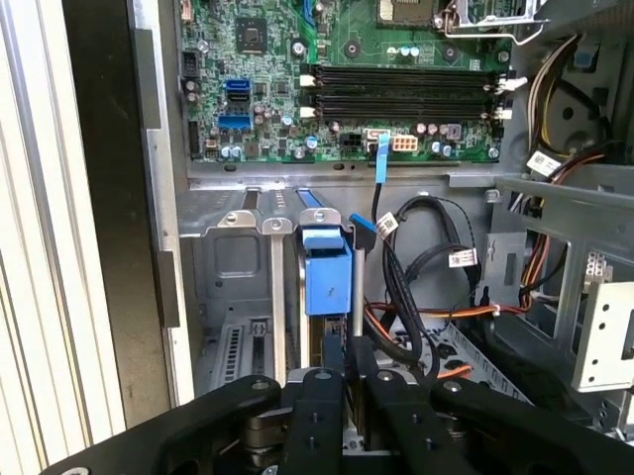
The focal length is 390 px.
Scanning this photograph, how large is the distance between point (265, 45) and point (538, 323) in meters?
0.301

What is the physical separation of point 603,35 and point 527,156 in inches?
4.35

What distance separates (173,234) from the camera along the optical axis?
0.148 meters

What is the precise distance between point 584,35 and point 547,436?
0.348 metres

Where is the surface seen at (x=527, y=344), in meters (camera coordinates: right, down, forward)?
(0.155, 0.076, 0.286)

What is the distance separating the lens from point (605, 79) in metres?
0.324

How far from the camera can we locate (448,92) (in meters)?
0.295

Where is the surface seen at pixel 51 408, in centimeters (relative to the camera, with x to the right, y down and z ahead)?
(-23.6, 14.7, 34.2)

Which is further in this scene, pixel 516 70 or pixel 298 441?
pixel 516 70

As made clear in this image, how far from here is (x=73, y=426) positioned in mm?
349

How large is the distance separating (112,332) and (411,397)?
11.3 cm

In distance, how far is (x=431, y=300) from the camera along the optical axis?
0.359 m

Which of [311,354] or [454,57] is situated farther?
[454,57]

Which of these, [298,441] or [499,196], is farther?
[499,196]

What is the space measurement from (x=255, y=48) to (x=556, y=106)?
24.9cm

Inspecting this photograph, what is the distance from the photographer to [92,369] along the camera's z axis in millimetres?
339

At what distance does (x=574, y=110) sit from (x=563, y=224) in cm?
13.5

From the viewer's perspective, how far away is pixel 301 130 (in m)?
0.291

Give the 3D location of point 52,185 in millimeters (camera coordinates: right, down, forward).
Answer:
(-204, -43, 297)

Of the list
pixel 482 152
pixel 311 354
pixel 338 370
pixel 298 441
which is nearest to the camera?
pixel 298 441

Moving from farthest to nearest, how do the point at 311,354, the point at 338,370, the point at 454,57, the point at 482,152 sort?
the point at 482,152, the point at 454,57, the point at 311,354, the point at 338,370

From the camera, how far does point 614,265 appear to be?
0.728 feet

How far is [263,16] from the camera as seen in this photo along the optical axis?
0.269 metres
